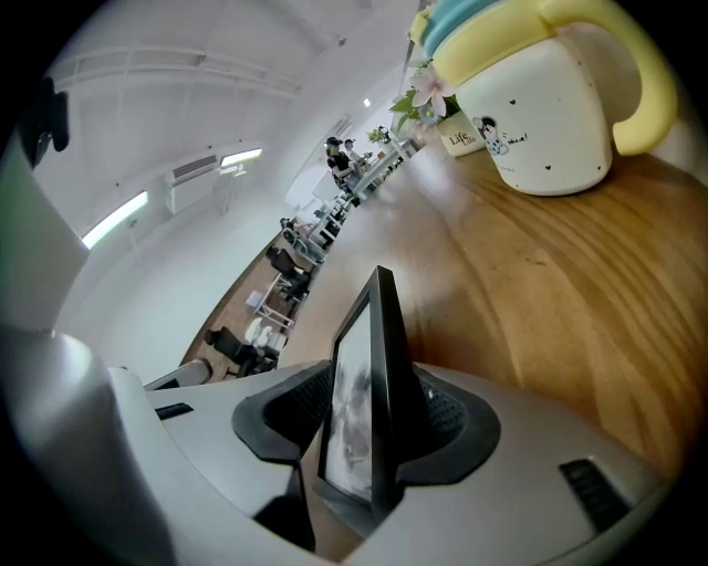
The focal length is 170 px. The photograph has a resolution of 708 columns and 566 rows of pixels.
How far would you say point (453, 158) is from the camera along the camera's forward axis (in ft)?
0.93

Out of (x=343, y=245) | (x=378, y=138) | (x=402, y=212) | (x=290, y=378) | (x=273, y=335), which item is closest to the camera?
(x=290, y=378)

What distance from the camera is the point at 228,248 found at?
10.780ft

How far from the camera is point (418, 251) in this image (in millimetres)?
192

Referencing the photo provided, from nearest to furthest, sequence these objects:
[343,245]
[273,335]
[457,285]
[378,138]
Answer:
[457,285] → [343,245] → [378,138] → [273,335]

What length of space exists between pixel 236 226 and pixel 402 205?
15.752 ft

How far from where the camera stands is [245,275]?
11.070 feet

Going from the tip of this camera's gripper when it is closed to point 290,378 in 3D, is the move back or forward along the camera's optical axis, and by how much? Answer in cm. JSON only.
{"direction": "back", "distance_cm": 3.3}

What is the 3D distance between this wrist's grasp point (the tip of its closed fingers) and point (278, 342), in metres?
3.18

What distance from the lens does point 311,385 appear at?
79 mm

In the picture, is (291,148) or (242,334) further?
(291,148)

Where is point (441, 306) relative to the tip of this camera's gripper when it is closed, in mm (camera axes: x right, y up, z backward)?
(72, 31, -18)

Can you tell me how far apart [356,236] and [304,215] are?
5.80 m

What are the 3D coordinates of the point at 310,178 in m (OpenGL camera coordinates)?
(-1.651, 3.357, -4.906)

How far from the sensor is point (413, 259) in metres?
0.19

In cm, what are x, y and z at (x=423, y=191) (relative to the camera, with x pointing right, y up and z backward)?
(12.4, 17.3, -29.5)

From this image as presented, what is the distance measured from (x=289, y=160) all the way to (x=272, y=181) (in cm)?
92.0

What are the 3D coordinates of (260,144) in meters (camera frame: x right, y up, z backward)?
(-2.727, 3.715, -3.402)

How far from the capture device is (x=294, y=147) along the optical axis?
13.013 ft

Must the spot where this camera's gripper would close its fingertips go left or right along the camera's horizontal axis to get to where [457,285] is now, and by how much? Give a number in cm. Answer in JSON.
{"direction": "right", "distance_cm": 8.6}

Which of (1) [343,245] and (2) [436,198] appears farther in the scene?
(1) [343,245]

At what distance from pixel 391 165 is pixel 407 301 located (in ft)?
6.28

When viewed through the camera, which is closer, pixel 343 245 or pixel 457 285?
pixel 457 285

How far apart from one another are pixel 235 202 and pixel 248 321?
131.47 inches

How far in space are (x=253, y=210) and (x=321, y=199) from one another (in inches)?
92.28

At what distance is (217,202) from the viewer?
3248 mm

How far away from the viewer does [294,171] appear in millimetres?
4615
